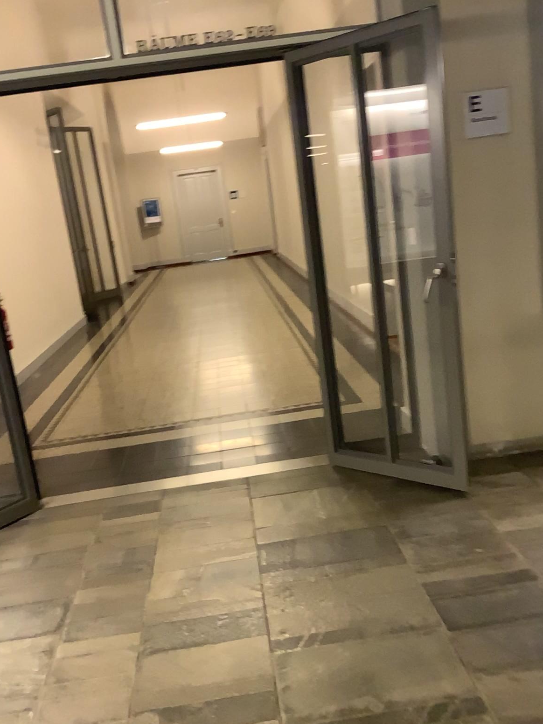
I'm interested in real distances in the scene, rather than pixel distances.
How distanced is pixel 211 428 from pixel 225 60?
7.39ft

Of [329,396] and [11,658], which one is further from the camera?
[329,396]

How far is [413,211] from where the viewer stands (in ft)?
12.4

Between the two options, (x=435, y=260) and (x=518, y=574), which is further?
(x=435, y=260)

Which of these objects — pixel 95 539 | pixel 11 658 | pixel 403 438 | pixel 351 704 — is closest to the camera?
pixel 351 704

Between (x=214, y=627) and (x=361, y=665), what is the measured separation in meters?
0.58

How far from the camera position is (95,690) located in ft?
7.80

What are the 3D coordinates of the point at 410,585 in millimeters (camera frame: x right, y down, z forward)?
(513, 826, 2761)

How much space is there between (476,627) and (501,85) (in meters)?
2.50

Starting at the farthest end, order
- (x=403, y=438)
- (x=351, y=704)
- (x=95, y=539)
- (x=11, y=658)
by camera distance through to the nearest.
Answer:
(x=403, y=438) > (x=95, y=539) > (x=11, y=658) > (x=351, y=704)

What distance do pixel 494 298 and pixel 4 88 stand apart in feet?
8.65

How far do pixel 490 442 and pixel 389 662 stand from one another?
6.11ft

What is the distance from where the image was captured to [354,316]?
15.2ft

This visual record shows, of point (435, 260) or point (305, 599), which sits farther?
point (435, 260)

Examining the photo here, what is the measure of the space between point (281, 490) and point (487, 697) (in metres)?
1.78

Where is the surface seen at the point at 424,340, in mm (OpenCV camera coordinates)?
(704, -98, 3456)

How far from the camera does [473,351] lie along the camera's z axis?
12.6ft

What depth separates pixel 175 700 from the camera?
228 centimetres

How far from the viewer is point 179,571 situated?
3085 mm

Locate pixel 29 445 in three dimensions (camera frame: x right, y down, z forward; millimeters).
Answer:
(-1448, 499, 4438)

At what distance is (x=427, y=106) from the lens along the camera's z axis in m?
3.51

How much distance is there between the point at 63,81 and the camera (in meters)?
3.65

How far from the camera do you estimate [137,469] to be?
4.36 meters
